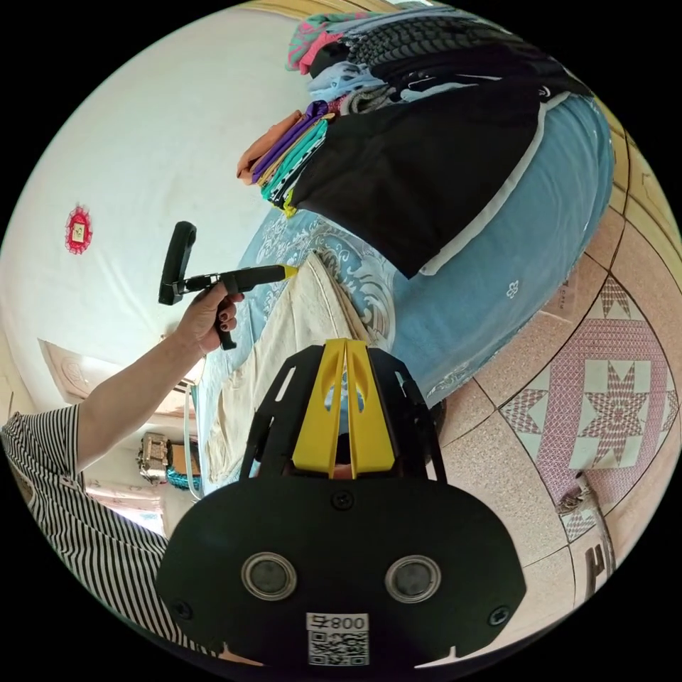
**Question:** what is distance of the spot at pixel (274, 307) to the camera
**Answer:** About 43.7 cm

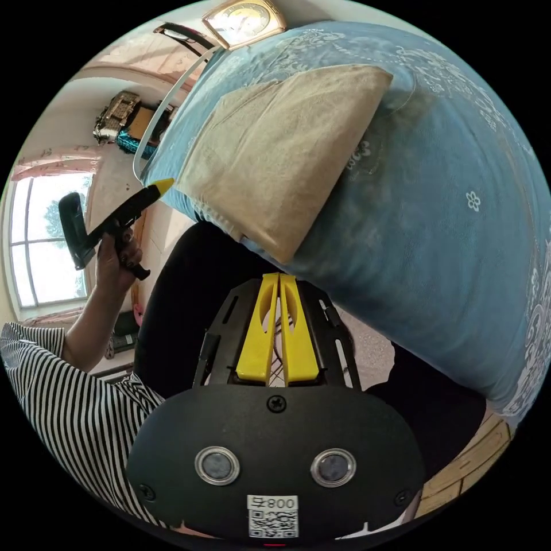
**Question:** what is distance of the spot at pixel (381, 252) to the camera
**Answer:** About 14.6 cm

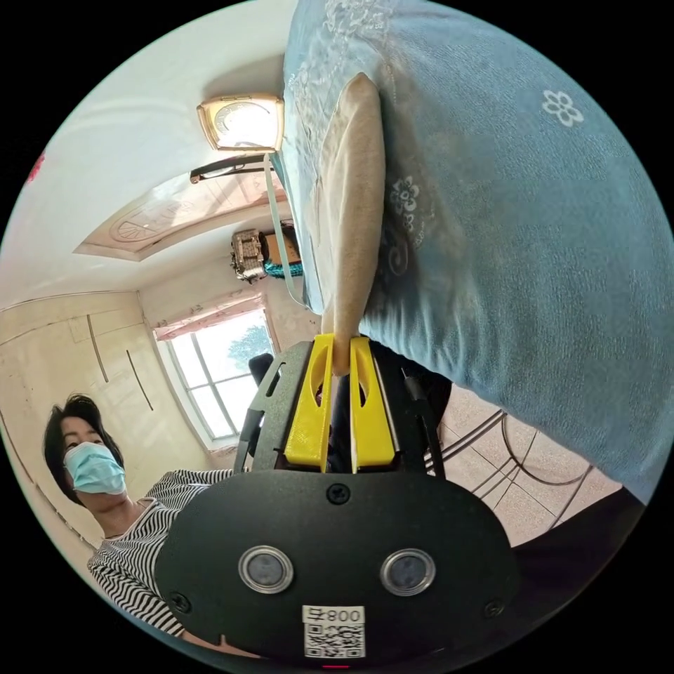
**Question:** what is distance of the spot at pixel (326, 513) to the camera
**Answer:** About 4.0 cm

